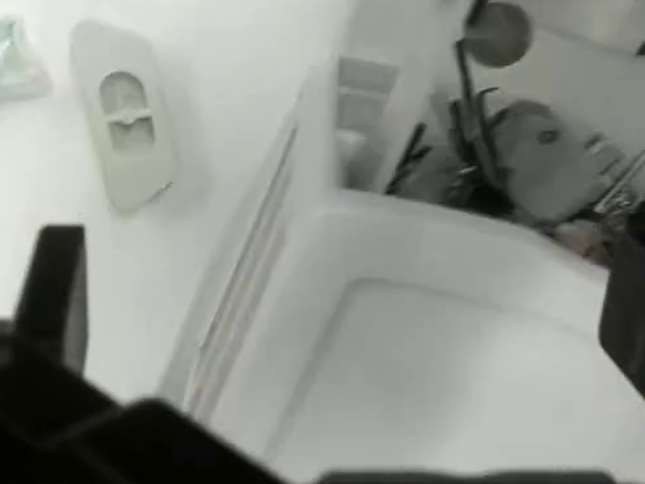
Say the depth of the drawer at column 593, row 84. I need it in cm. Number only.
32
what is distance of the spot at column 501, row 80 to the camera
I need it in cm. Number only.
32
What's the depth to the spot at column 261, row 356 (cm)? Number only.
30
depth from camera for the spot at column 228, row 426
I need it in cm. Number only.
32
Camera-to-spot at column 241, row 184 range (cm)? Number only.
46
Say the depth of the spot at column 561, row 130. I need it in cm. Number only.
31
the depth at the spot at column 291, row 340 (cm)? Number only.
30
How far do you reckon the drawer at column 593, row 84 is from the spot at column 615, row 177 (cm)? Number only.
3
